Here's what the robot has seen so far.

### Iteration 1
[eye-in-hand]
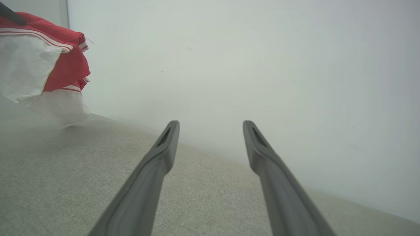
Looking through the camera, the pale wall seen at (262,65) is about 47 cm away.

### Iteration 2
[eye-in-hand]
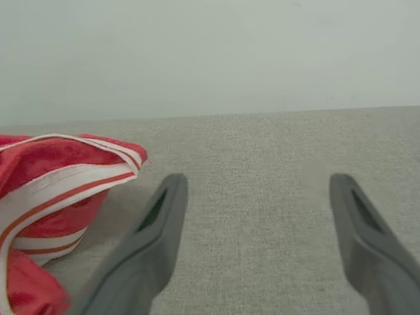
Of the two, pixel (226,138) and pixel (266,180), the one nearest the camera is pixel (266,180).
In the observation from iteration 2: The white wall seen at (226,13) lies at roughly 53 cm from the camera.
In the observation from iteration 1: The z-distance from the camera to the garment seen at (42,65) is 26 cm.
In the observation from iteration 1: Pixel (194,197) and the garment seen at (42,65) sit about 34 cm from each other.
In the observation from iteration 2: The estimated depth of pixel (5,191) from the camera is 20 cm.
